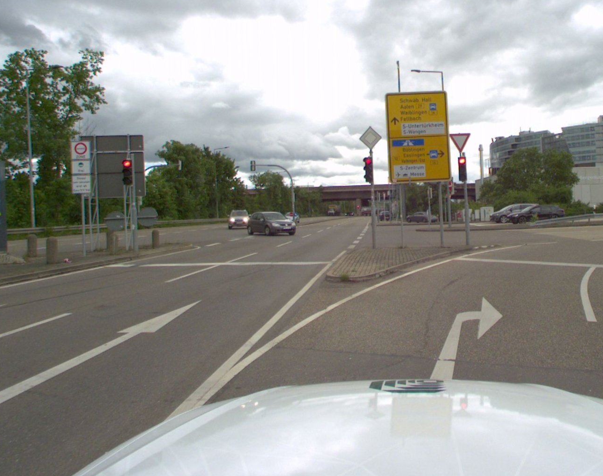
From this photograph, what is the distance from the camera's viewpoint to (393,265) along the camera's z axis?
10959mm

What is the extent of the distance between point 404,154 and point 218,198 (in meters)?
58.3

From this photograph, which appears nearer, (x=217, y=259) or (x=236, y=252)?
(x=217, y=259)

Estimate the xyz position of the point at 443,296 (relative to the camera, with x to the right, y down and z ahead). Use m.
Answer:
(2.46, 1.00, 7.53)

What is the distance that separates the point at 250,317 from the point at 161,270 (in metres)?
7.07

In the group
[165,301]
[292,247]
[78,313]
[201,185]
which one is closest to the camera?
[78,313]

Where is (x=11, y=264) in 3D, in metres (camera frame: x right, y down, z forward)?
(-7.70, 0.66, 14.69)

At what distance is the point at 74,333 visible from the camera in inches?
268

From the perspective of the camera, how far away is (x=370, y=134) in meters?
16.3

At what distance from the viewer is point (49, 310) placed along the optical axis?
8.45 metres

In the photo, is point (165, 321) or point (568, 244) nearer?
point (165, 321)

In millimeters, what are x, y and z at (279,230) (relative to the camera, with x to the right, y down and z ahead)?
(-1092, -466, 28368)

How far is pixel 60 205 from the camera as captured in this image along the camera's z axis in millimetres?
38279

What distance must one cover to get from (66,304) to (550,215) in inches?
1089

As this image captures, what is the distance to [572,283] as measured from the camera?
797cm

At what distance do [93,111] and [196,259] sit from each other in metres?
28.2

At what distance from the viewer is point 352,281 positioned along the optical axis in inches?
375

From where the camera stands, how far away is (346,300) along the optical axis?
7754 millimetres

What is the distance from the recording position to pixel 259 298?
27.5ft

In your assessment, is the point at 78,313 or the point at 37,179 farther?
the point at 37,179

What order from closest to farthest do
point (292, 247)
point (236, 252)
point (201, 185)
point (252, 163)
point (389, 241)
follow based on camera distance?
point (236, 252)
point (292, 247)
point (389, 241)
point (252, 163)
point (201, 185)

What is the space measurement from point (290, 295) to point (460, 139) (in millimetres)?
10900

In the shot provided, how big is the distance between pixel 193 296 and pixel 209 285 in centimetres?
115
